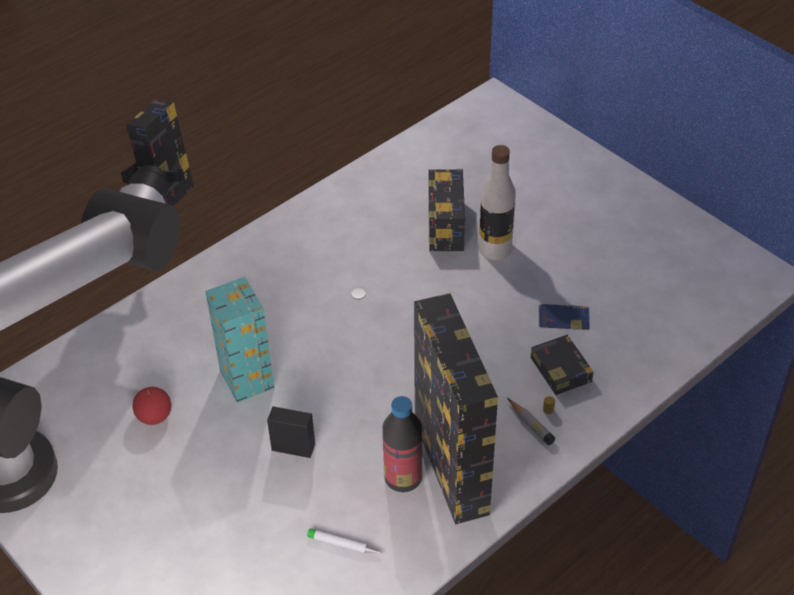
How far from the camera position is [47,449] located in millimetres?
1972

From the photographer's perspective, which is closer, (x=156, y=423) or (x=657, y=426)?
(x=156, y=423)

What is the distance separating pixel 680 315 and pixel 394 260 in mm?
509

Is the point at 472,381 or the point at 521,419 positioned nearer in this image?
the point at 472,381

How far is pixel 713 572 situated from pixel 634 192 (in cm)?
100.6

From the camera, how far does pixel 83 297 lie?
3.52 metres

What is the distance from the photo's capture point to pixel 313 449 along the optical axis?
2.00 metres

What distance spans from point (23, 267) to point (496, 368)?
2.555 ft

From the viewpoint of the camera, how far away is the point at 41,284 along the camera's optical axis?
70.80 inches

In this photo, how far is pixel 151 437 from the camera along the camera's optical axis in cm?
202.9

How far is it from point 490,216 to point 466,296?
0.473ft

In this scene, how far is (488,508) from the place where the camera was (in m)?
1.91

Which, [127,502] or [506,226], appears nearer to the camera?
[127,502]

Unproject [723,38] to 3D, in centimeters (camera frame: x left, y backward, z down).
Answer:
(-54.0, -211.2, -42.9)

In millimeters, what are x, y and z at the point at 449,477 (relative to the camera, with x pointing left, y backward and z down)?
(-77, -1870, 264)

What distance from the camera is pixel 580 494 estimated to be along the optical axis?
305.6 cm

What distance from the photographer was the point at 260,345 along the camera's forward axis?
6.573ft

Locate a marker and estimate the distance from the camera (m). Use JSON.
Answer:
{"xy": [533, 423], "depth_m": 2.015}
